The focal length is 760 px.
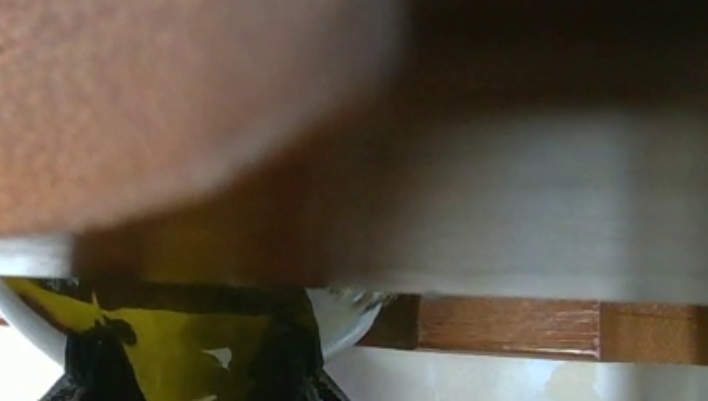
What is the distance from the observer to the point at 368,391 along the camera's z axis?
0.156m

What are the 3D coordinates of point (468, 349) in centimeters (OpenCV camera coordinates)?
(2.2, 3.0, 15.5)

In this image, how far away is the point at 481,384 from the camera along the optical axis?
0.509ft

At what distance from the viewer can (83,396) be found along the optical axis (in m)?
0.102

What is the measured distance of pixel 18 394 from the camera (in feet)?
0.532

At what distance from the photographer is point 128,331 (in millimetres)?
103

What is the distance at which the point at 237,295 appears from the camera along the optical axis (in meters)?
0.105

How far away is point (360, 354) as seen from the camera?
15.8 centimetres

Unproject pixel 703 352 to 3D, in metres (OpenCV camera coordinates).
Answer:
(0.063, 0.028, 0.150)

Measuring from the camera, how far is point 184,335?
0.338 ft

